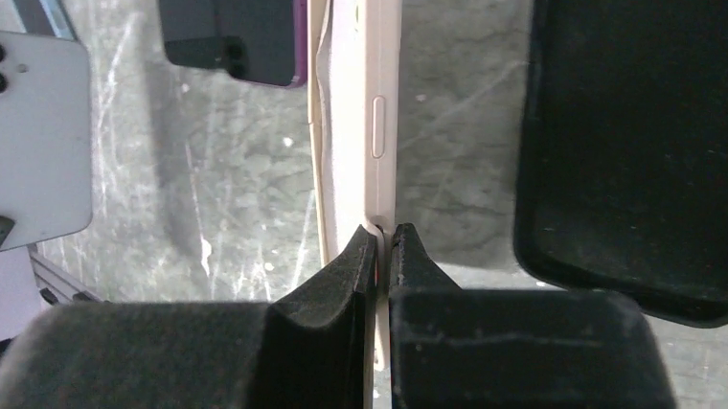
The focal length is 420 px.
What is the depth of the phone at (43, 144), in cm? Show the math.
Actual span: about 14.5 cm
Edges: (43, 36), (43, 239)
Span in the image = 239 - 36 = 203 px
Distance = focal length * actual span / span in the image = 420 * 14.5 / 203 = 30.0 cm
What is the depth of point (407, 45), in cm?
18.6
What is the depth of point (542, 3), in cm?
14.8
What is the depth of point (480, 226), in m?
0.185
